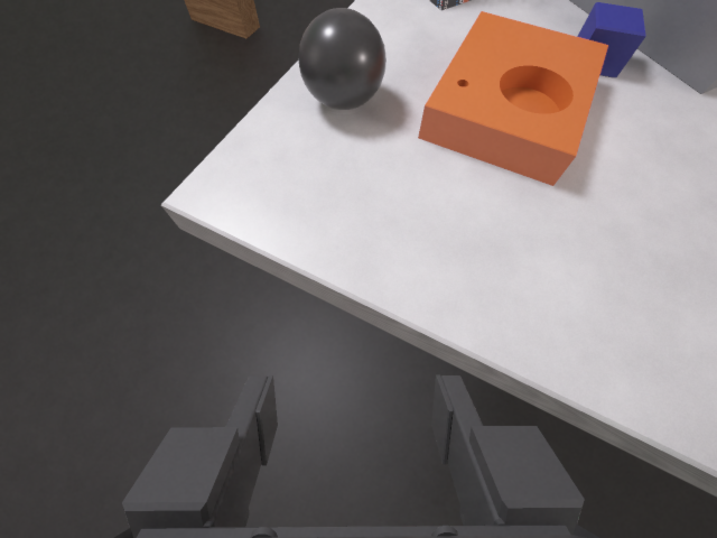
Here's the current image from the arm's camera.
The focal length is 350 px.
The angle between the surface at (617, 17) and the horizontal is 0 deg.
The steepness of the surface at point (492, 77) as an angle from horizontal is 0 deg.
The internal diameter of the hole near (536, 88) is 46 mm.
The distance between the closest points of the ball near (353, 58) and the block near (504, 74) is 34 mm.
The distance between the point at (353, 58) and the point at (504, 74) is 102 mm.
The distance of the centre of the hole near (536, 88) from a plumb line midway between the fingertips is 219 mm.
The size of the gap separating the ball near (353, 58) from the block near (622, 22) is 149 mm.
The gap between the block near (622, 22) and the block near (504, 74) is 5 mm.
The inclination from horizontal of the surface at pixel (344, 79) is 76 deg.
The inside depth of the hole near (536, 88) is 16 mm.
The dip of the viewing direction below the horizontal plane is 64 deg.
